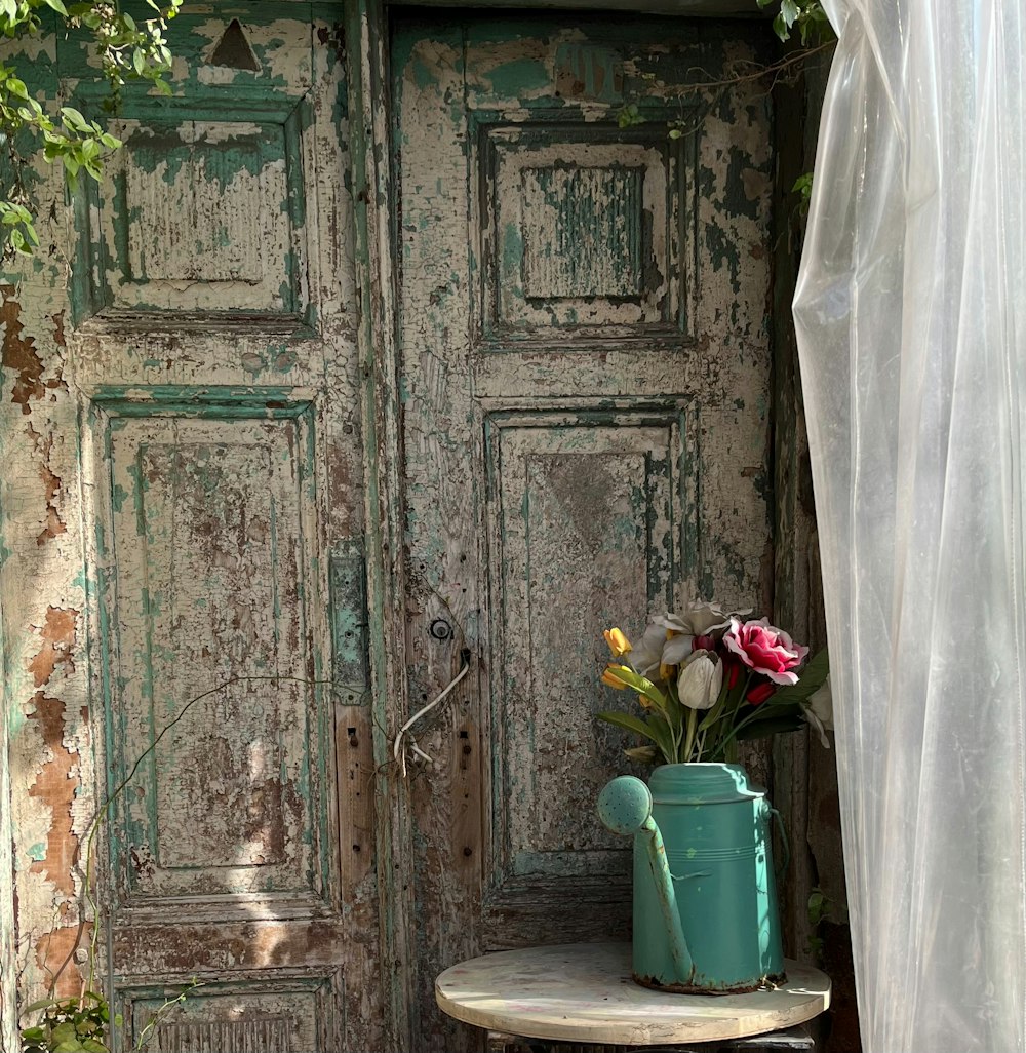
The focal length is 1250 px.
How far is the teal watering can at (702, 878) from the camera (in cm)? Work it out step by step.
Edges: (690, 763), (690, 992)
True size ≈ 33.6 cm
Apparent size = 992 - 763 = 229 px
Distance = focal length * true size / apparent size = 1250 * 33.6 / 229 = 183.4 cm
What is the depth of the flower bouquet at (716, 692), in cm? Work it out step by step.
Edges: (601, 682), (829, 682)
True size ≈ 35.1 cm
Apparent size = 829 - 601 = 228 px
Distance = focal length * true size / apparent size = 1250 * 35.1 / 228 = 192.4 cm
